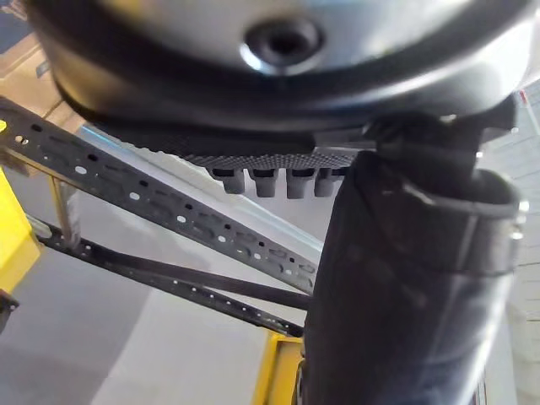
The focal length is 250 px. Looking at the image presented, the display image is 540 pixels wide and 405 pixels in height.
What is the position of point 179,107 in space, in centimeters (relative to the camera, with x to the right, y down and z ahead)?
(-2.0, -2.1, 4.9)

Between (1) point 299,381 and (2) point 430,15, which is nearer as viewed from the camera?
(2) point 430,15

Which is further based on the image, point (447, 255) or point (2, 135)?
point (2, 135)

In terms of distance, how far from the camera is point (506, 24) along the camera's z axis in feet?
0.117

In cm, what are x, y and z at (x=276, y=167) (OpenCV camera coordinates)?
(-0.2, -1.6, 8.6)

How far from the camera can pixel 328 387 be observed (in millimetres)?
66

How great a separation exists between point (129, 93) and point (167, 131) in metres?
0.010

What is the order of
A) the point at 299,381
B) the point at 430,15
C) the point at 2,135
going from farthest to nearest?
1. the point at 2,135
2. the point at 299,381
3. the point at 430,15

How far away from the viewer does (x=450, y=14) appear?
36 millimetres

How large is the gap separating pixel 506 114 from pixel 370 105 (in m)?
0.027

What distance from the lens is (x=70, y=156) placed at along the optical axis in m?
0.291

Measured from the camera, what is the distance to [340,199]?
66mm

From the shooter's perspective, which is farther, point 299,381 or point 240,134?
point 299,381

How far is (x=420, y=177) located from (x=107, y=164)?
0.361m

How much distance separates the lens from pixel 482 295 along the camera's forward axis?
1.77 inches

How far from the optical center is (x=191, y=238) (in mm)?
362

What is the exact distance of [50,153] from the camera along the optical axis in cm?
27.9

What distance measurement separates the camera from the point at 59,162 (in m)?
0.284

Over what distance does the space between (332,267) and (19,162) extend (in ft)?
1.213

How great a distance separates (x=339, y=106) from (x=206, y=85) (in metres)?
0.025

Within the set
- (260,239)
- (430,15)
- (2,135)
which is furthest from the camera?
(260,239)

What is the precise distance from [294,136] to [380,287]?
0.038 metres

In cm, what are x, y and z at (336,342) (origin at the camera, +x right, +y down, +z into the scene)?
(1.4, 3.2, 6.3)
